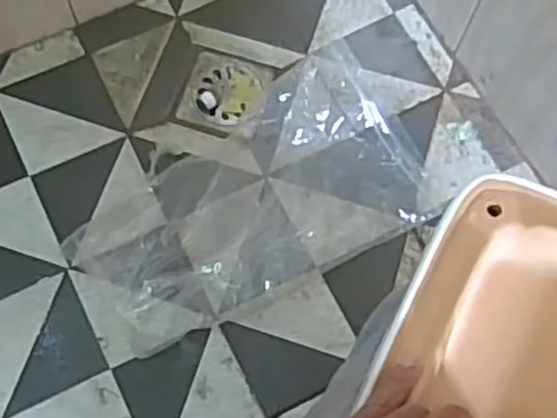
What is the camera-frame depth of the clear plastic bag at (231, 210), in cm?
84.8
